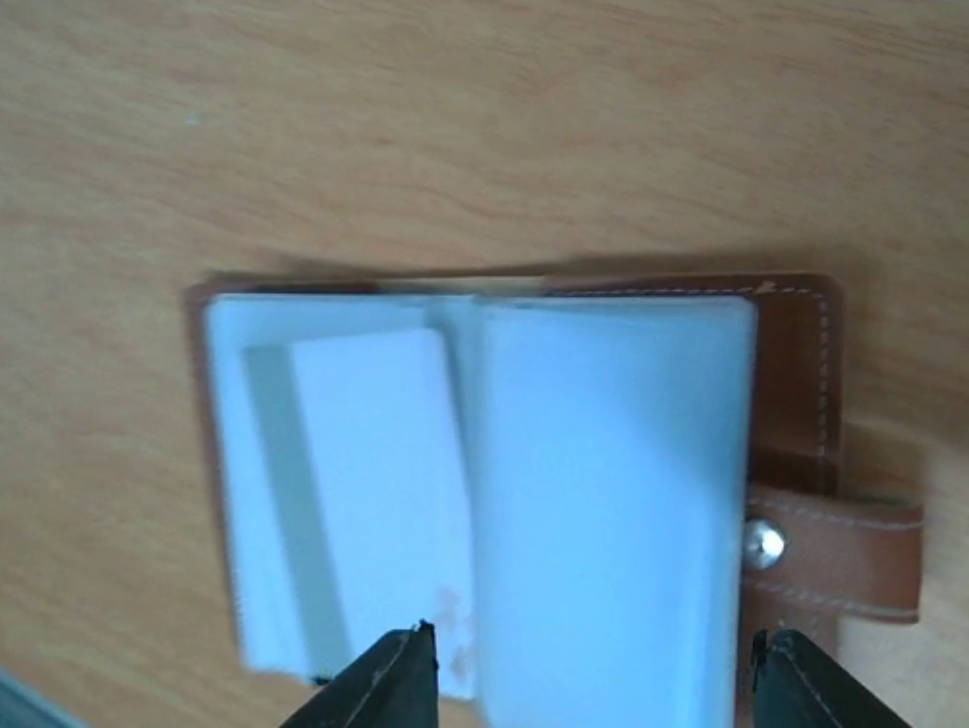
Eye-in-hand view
Q1. By how much, and which way, is the brown wallet off to the side of the gripper, in metres? Use signs: + is right.
A1. 0.041

Q2. gripper pushed 0.08m where it points... still short of the brown wallet?
A2. no

